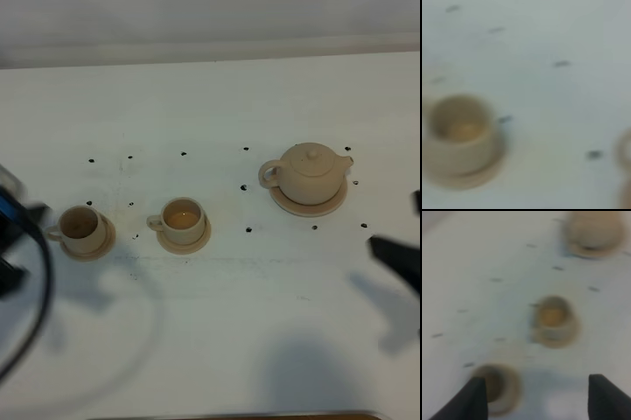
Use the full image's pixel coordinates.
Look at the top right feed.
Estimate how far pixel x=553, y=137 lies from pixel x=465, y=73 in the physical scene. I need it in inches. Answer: My estimate is 4.3 inches.
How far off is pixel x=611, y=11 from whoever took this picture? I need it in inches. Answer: Somewhere near 24.0 inches.
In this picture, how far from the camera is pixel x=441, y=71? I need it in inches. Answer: 21.7 inches or so.
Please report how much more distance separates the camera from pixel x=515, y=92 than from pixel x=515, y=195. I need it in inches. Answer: Just about 3.0 inches.
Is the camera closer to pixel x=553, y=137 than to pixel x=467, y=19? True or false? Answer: true
